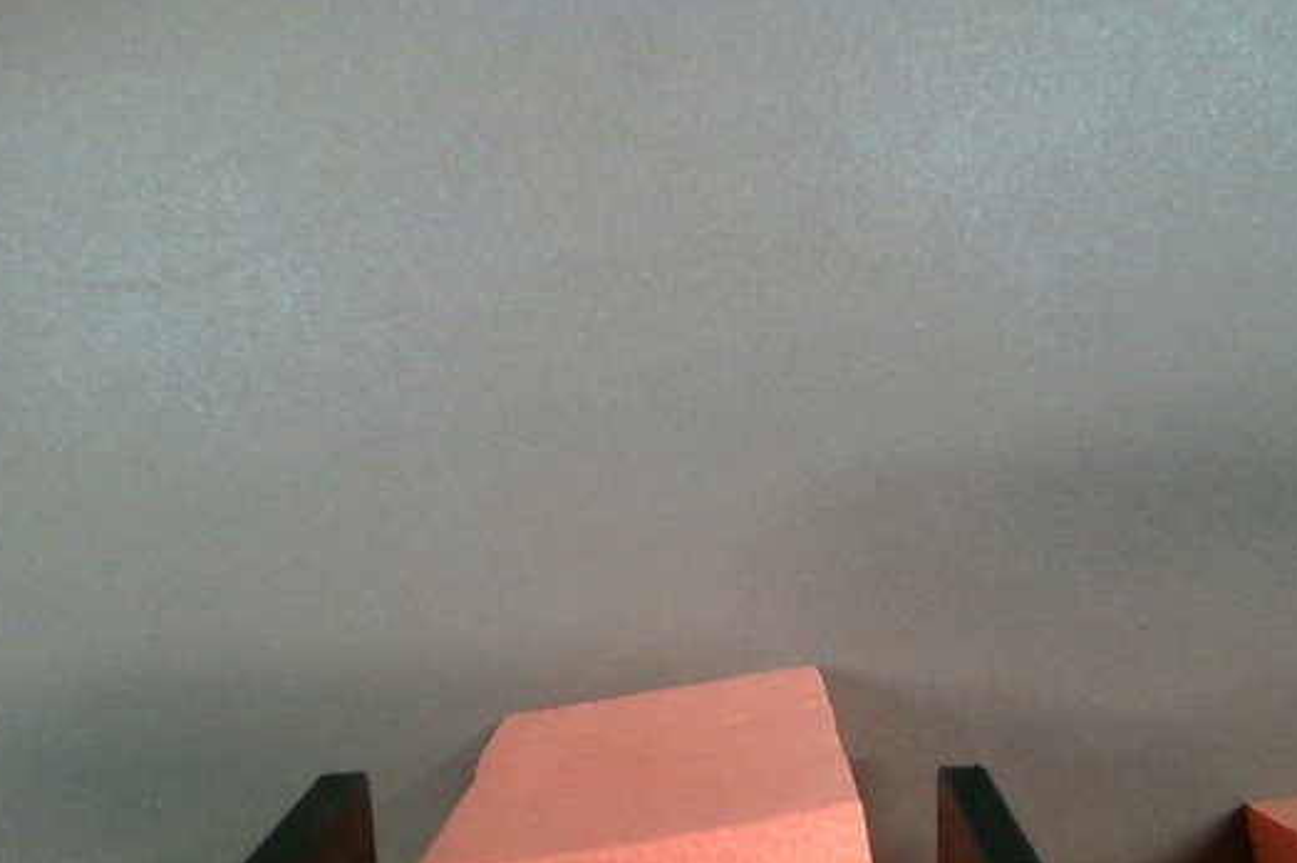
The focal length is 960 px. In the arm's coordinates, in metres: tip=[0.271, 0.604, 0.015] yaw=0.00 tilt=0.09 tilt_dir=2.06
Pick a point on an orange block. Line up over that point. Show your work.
Orange block: pixel (653, 859)
Spot straight below the gripper: (659, 784)
Gap right in the image ~ 0.003 m
Gap up in the image ~ 0.008 m, after correcting for the viewing angle (in raw pixels, the point is below the landing spot)
Image right, in the arm's axes = (cos(yaw), sin(yaw)) = (cos(0.00), sin(0.00)) = (1.000, 0.000)
Image up, in the arm's axes = (-sin(yaw), cos(yaw)) = (0.000, 1.000)
Move = gap right * image right + gap up * image up = 0.003 * (1.000, 0.000) + 0.008 * (0.000, 1.000) = (0.003, 0.008) m
Target = tip + move = (0.271, 0.604) + (0.003, 0.008) = (0.274, 0.612) m
Length of the move = sqrt(0.003**2 + 0.008**2) = 0.009 m
Lined up to begin with (within 0.02 m)? 0.009 < 0.02, so yes
